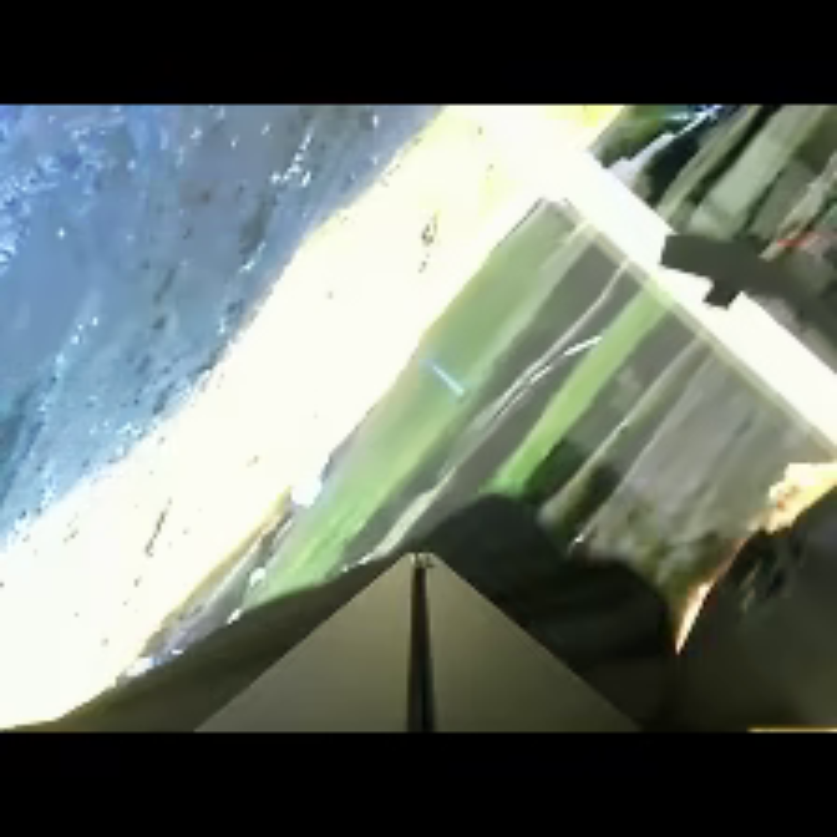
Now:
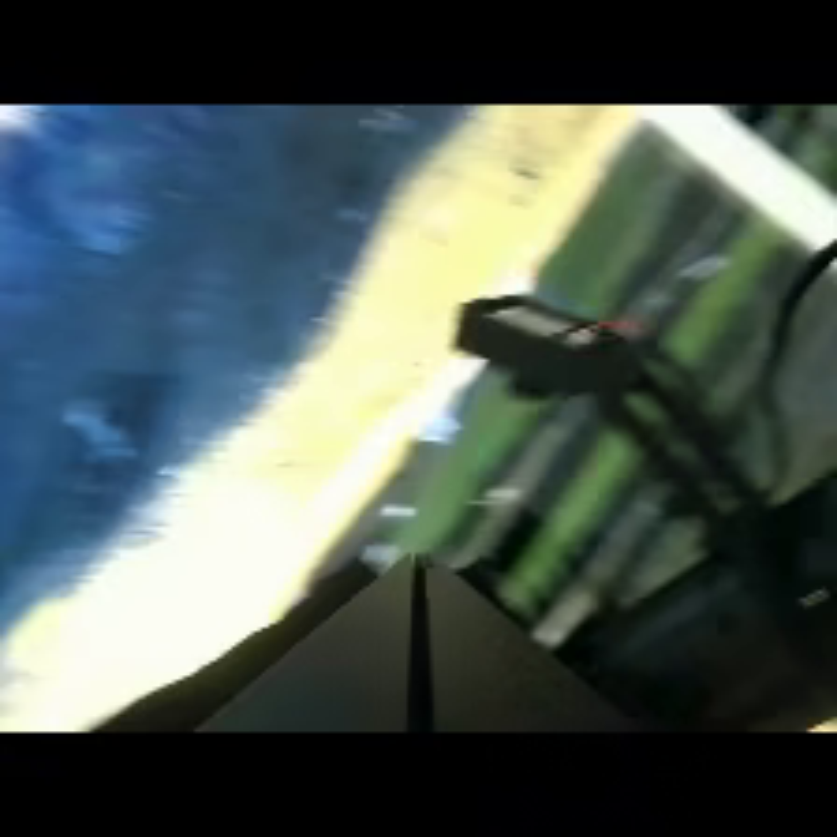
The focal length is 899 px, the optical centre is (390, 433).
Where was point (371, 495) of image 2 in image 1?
[213, 565]
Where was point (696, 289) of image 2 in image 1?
[563, 365]
